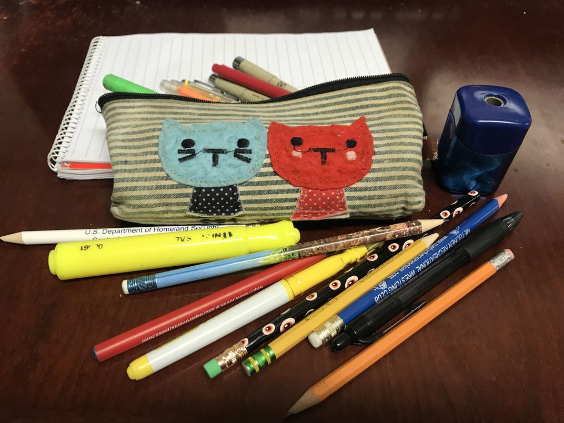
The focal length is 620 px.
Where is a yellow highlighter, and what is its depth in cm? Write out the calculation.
Pixel: (167, 249)
Endpoints: (50, 263), (299, 234)
Apparent size = sqrt((299 - 50)**2 + (263 - 234)**2) = 251 px
Real size ~ 13.8 cm
Depth = focal length * real size / apparent size = 620 * 13.8 / 251 = 34.1 cm
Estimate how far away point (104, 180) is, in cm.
41.2
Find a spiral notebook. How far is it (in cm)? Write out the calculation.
Pixel: (197, 65)
Endpoints: (67, 110), (371, 31)
Apparent size = sqrt((371 - 67)**2 + (110 - 31)**2) = 314 px
Real size ~ 25.6 cm
Depth = focal length * real size / apparent size = 620 * 25.6 / 314 = 50.5 cm
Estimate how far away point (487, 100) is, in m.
0.366
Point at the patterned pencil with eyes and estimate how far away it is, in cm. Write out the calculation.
Pixel: (323, 294)
Endpoints: (205, 371), (476, 193)
Apparent size = sqrt((476 - 205)**2 + (371 - 193)**2) = 324 px
Real size ~ 17.4 cm
Depth = focal length * real size / apparent size = 620 * 17.4 / 324 = 33.3 cm
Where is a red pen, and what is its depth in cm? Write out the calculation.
Pixel: (200, 308)
Endpoints: (94, 355), (325, 254)
Apparent size = sqrt((325 - 94)**2 + (355 - 254)**2) = 252 px
Real size ~ 13.3 cm
Depth = focal length * real size / apparent size = 620 * 13.3 / 252 = 32.7 cm
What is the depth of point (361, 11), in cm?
58.3
